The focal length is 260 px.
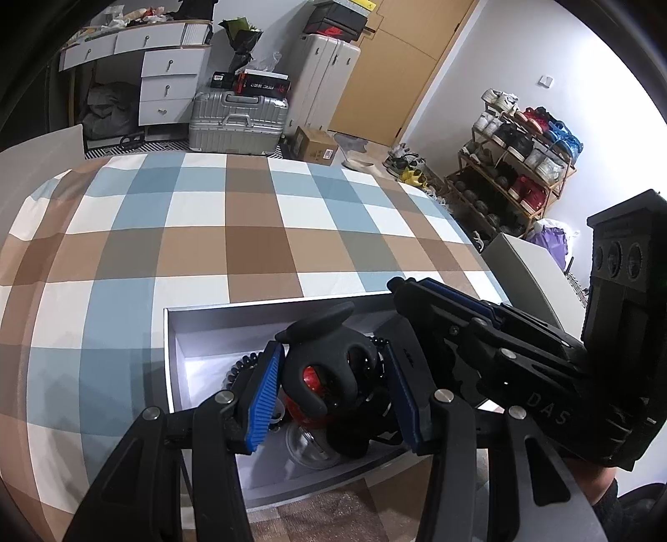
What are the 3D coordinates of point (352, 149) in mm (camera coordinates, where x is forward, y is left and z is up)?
(1714, -133, 1005)

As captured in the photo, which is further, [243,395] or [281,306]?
[281,306]

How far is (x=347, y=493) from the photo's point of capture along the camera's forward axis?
0.424 ft

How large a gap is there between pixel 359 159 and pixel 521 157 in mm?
1048

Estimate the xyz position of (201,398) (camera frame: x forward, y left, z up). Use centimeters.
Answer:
(13.5, 8.4, -7.1)

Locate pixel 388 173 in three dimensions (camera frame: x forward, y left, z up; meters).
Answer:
(1.598, -0.367, 0.755)

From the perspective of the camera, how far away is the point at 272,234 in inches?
9.93

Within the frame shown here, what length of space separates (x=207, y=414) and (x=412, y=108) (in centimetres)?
250.8

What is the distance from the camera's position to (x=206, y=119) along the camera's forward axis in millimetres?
902

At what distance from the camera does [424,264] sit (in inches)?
12.49

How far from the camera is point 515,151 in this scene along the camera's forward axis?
0.969m

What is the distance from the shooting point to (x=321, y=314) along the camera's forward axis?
0.344 feet

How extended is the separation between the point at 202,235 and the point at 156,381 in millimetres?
141

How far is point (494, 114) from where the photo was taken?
1063 millimetres

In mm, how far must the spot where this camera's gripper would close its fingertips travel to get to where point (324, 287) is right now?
109

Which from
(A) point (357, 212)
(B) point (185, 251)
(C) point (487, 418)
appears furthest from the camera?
(A) point (357, 212)

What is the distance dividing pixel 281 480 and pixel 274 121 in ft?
4.349

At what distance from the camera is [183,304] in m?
0.172

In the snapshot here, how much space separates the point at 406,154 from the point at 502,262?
1735 millimetres

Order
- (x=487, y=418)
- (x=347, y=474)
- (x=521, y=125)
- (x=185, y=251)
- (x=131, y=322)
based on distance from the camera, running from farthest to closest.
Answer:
(x=521, y=125), (x=185, y=251), (x=131, y=322), (x=347, y=474), (x=487, y=418)

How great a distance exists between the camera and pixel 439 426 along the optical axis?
6.5cm

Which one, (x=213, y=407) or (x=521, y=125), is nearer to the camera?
(x=213, y=407)

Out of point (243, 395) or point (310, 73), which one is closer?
point (243, 395)

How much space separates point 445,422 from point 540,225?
1.460 m

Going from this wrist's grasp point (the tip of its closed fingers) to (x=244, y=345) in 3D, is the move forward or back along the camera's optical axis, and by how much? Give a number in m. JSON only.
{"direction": "forward", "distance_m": 0.026}

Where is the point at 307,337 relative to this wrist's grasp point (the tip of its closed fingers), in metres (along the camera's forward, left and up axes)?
(-0.026, 0.011, 0.013)

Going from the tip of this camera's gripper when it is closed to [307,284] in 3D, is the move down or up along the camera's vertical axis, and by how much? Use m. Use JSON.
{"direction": "up", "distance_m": 0.035}
